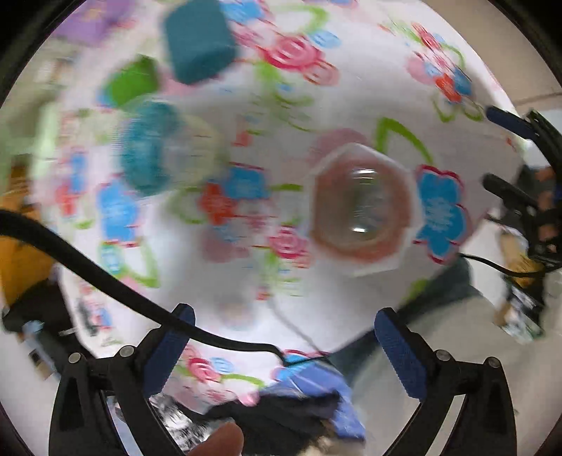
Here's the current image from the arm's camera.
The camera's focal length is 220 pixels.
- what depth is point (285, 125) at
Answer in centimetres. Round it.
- Around 15 centimetres
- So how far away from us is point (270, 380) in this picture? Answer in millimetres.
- Around 223 millimetres
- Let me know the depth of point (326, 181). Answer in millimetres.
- Around 161 millimetres
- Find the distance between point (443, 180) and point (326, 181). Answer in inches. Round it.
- Around 4 inches
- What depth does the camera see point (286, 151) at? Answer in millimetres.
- Around 159 millimetres
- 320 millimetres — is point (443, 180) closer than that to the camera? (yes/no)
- Yes
